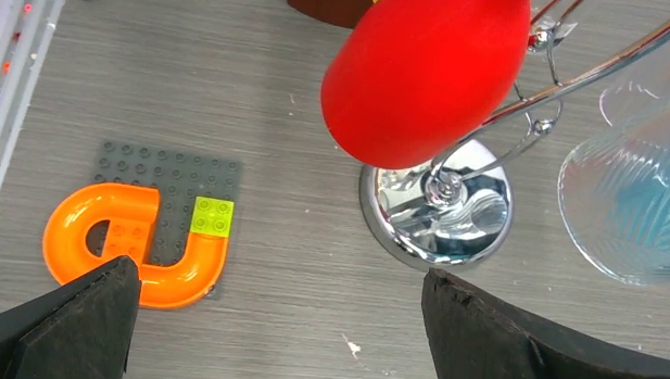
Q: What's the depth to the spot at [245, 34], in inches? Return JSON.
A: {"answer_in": 19.5}
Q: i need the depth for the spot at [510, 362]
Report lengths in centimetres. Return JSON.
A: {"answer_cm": 9.2}
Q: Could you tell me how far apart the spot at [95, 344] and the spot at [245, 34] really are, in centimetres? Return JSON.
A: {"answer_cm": 44.0}
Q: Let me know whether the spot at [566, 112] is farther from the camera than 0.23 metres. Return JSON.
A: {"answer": true}
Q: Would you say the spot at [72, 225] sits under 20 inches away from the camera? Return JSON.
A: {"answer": true}
